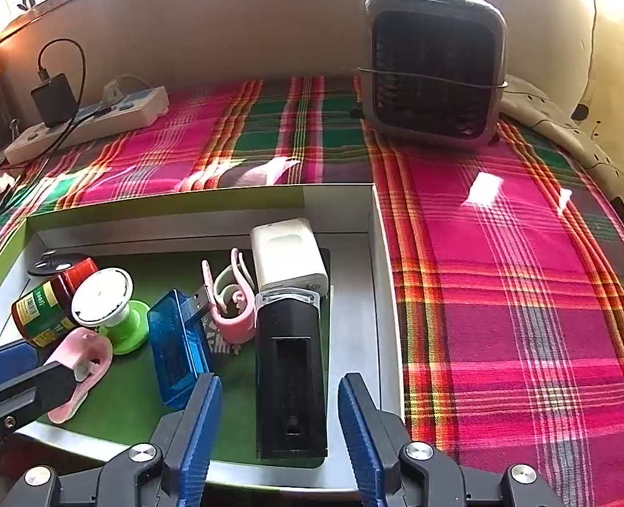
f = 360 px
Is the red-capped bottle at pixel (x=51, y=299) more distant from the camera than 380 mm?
no

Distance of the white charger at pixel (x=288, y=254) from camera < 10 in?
yes

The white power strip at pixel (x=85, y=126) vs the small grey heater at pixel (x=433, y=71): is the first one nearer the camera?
no

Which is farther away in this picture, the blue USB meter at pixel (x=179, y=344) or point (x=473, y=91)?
point (x=473, y=91)

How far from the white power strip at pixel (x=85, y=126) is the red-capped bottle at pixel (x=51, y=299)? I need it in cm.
31 cm

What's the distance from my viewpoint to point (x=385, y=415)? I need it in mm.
90 mm

